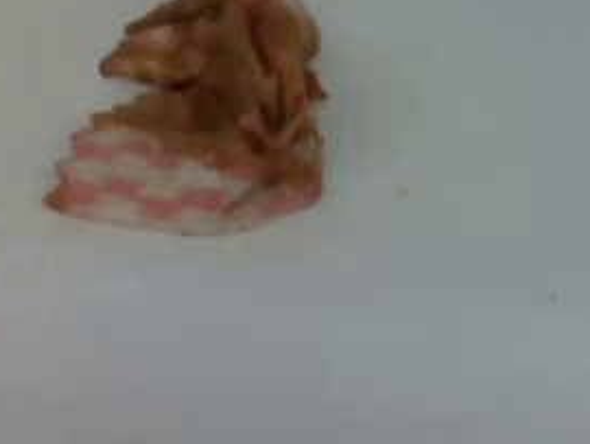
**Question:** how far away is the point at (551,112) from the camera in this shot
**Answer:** The camera is separated from the point at (551,112) by 46.3 cm.

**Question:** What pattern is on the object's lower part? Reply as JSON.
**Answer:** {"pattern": "checkered"}

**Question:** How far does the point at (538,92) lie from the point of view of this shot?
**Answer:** Looking through the camera, the point at (538,92) is about 47.0 cm away.

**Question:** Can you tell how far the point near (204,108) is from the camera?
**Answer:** The camera sees the point near (204,108) at a depth of 40.6 cm.

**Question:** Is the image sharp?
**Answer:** No, it's blurry.

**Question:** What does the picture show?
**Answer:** A crumpled brown, pink and white object sits on a plain pale surface, near the top left of a blurry image.

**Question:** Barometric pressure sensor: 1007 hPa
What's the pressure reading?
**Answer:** The pressure reading is 1007 hPa.

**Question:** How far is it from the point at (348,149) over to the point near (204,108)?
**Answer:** The straight-line distance between the point at (348,149) and the point near (204,108) is 5.3 cm.

